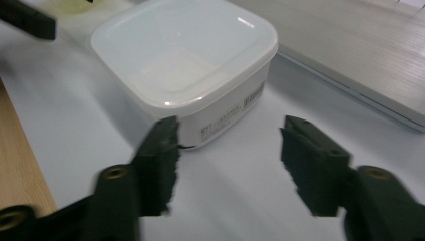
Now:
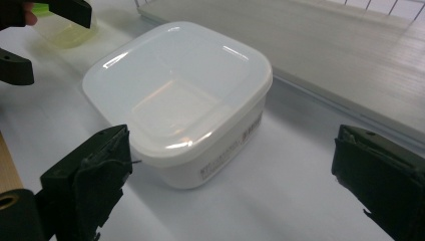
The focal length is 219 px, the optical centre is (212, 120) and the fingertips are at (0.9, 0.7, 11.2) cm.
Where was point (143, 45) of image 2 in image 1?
[149, 11]
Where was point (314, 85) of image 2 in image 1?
[317, 63]
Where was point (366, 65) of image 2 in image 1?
[370, 48]
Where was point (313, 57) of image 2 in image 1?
[318, 37]
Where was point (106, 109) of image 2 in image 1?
[116, 67]
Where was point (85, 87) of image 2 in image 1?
[94, 45]
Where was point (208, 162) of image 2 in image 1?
[209, 122]
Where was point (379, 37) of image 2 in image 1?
[386, 22]
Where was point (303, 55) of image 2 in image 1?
[308, 34]
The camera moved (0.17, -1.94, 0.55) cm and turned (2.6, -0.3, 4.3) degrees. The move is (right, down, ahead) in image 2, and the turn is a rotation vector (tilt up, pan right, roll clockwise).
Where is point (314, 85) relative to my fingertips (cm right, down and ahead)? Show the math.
Match in image 1: (317, 63)
Lens distortion: small
Corrected for the turn = (317, 63) rotated by (-2.6, 0.3, -4.3) degrees = (313, 66)
Parallax in y = 66 - 85 = -19 px
Pixels from centre = 66 - 120 = -54 px
Depth = (focal length * move down - pixels from centre * move ahead) / parallax = (219 * (-1.94) - (-54) * 0.55) / (-19) = (-424.86 - (-29.7)) / (-19) = -395.16 / (-19) = 20.8 cm
Right of the camera = (x - centre x) * depth / focal length = (314 - 212) * 20.8 / 219 = 9.7 cm
Down from the camera = (y - centre y) * depth / focal length = (85 - 120) * 20.8 / 219 = -3.3 cm
Offset = (right, down, depth) - fingertips = (9.7, -3.3, 20.8) - (0.9, 0.7, 11.2) = (8.8, -4.0, 9.6) cm
Would closing now pinch that exact spot? no
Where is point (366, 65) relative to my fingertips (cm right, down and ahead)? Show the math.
Match in image 1: (370, 48)
Lens distortion: small
Corrected for the turn = (370, 48) rotated by (-2.6, 0.3, -4.3) degrees = (364, 47)
Parallax in y = 47 - 65 = -18 px
Pixels from centre = 47 - 120 = -73 px
Depth = (focal length * move down - pixels from centre * move ahead) / parallax = (219 * (-1.94) - (-73) * 0.55) / (-18) = (-424.86 - (-40.15)) / (-18) = -384.71 / (-18) = 21.4 cm
Right of the camera ~ 15.3 cm
Down from the camera ~ -5.4 cm
Offset = (right, down, depth) - fingertips = (15.3, -5.4, 21.4) - (0.9, 0.7, 11.2) = (14.4, -6.1, 10.2) cm
Would closing now pinch that exact spot? no
